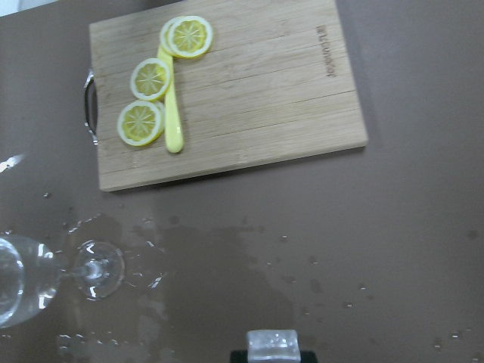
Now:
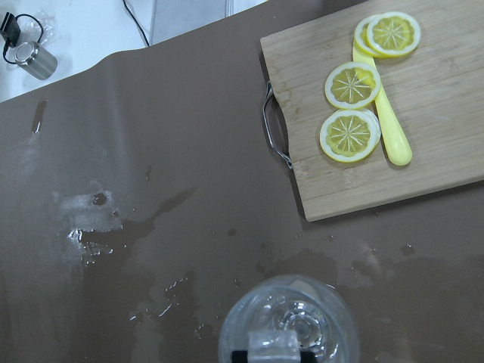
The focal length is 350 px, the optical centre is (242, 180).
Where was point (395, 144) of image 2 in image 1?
[171, 134]
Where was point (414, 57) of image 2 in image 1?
[205, 60]
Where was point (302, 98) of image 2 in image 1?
[113, 85]
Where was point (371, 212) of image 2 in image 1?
[154, 188]
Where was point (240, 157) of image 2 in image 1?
[63, 132]
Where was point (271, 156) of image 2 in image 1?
[87, 133]
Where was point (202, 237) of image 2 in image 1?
[24, 199]
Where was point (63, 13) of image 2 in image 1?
out of view
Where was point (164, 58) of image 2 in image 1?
[12, 30]
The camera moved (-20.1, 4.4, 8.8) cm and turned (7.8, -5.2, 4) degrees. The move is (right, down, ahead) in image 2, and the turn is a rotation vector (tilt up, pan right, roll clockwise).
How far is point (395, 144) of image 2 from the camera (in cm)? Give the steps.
In image 1: (171, 134)
Lens distortion: small
With the camera's turn undone = (171, 134) rotated by (-7.8, 5.2, -4) degrees = (203, 186)
Shift in x = 203 - 395 = -192 px
Pixels from centre = 203 - 242 = -39 px
Depth = (focal length × move right - pixels from centre × move ahead) / shift = (350 × (-20.1) - (-39) × 8.8) / (-192) = (-7035 - (-343.2)) / (-192) = -6691.8 / (-192) = 34.9 cm
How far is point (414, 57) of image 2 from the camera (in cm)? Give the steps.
In image 1: (205, 60)
Lens distortion: small
With the camera's turn undone = (205, 60) rotated by (-7.8, 5.2, -4) degrees = (231, 113)
Shift in x = 231 - 414 = -183 px
Pixels from centre = 231 - 242 = -11 px
Depth = (focal length × move right - pixels from centre × move ahead) / shift = (350 × (-20.1) - (-11) × 8.8) / (-183) = (-7035 - (-96.8)) / (-183) = -6938.2 / (-183) = 37.9 cm
